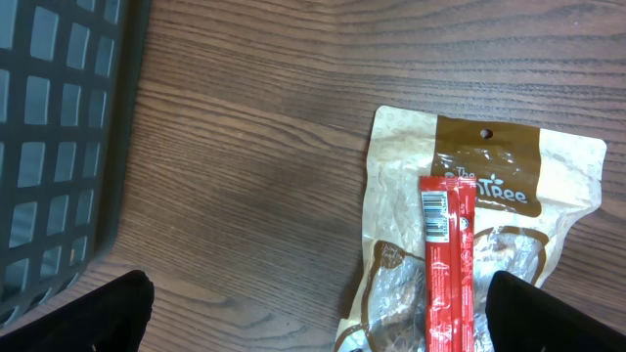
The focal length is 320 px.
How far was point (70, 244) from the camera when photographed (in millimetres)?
222

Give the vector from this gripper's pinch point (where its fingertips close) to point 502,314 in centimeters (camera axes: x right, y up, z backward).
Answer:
(4.8, -0.1, 1.6)

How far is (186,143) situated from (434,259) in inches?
8.42

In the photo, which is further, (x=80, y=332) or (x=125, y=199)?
(x=125, y=199)

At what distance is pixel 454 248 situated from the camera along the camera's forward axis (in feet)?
0.663

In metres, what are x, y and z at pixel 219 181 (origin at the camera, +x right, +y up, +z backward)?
(-0.079, -0.004, -0.267)

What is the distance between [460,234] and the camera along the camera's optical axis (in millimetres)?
202

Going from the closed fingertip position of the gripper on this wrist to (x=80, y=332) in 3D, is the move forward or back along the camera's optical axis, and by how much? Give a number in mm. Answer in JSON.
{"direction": "back", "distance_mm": 26}

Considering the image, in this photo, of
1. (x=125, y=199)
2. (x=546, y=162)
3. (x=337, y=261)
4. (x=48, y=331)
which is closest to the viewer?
(x=48, y=331)

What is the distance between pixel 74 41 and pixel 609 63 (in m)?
0.343

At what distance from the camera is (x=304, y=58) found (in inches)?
9.70

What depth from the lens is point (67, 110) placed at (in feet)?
0.638

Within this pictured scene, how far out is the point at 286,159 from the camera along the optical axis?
25.5 cm

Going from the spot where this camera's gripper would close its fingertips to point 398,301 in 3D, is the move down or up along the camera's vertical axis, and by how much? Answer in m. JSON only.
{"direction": "down", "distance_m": 0.057}

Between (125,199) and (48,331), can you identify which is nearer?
(48,331)

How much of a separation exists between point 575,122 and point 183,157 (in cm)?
29.8

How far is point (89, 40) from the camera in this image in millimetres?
199

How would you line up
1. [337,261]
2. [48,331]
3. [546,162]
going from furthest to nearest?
[337,261] > [546,162] > [48,331]

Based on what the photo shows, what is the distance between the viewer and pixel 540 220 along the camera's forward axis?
201mm

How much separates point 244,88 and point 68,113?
0.388 feet

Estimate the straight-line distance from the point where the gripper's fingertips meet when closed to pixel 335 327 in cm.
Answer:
18.7

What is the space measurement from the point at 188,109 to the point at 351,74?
0.453ft

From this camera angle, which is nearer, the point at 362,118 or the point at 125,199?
the point at 362,118

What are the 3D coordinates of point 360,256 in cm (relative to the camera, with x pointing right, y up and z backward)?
(3.6, -6.3, -25.1)

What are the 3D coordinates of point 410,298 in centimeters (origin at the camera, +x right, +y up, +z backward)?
(7.0, -8.8, -23.0)

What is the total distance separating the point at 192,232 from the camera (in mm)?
275

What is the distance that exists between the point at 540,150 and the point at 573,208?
0.044 meters
